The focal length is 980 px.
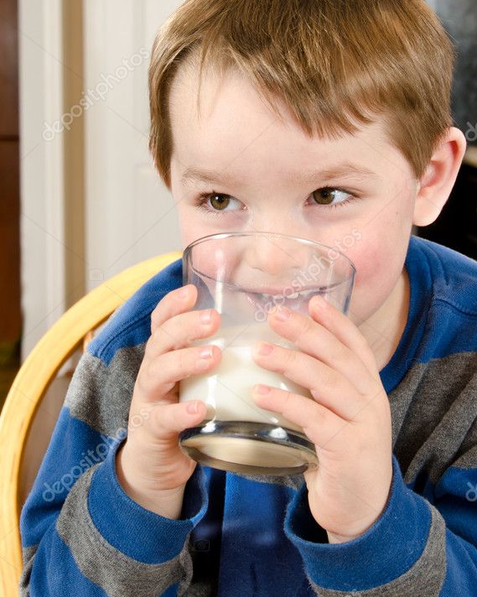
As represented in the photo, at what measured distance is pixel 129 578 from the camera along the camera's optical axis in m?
0.69

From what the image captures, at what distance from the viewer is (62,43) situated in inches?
171

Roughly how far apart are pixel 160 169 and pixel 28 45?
3.73 m

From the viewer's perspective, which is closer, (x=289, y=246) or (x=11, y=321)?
(x=289, y=246)

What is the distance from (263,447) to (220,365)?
57 millimetres

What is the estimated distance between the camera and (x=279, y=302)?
59cm

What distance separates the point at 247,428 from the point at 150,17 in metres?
4.10

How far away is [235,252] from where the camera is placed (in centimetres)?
59

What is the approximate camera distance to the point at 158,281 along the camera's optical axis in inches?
36.7

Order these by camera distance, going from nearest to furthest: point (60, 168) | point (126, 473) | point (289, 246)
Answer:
point (289, 246) < point (126, 473) < point (60, 168)

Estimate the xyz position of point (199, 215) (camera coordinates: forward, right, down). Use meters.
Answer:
(0.76, -0.03, -0.06)

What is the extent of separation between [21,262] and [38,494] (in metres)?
4.26

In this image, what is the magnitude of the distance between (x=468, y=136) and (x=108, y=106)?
5.71ft

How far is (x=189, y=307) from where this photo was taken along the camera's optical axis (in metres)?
0.61

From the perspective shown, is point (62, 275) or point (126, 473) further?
point (62, 275)

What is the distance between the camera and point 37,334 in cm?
453

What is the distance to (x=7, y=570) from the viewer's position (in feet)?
2.84

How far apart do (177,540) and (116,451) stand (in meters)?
0.08

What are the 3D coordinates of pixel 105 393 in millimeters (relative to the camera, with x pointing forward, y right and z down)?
(858, -116, 83)

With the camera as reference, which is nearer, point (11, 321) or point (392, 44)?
point (392, 44)

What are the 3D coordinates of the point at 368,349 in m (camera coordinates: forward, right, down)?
(0.62, 0.08, 0.03)

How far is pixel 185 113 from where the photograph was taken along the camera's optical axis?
0.76 m

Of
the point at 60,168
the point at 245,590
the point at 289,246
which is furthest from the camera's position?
the point at 60,168
